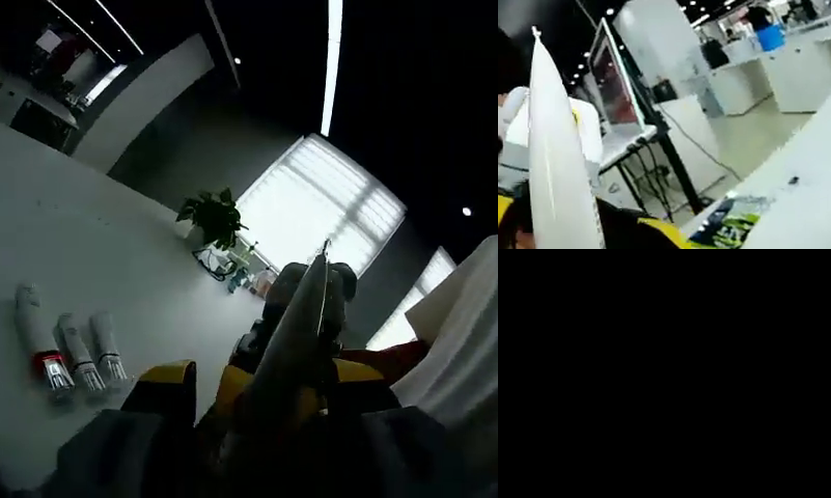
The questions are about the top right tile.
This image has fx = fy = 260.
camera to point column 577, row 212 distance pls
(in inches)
3.1 in
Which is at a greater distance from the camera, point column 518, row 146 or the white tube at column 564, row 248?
Point column 518, row 146
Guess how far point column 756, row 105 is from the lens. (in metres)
3.797 m
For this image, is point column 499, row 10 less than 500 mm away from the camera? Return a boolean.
False
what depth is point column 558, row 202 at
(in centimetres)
7.7 cm
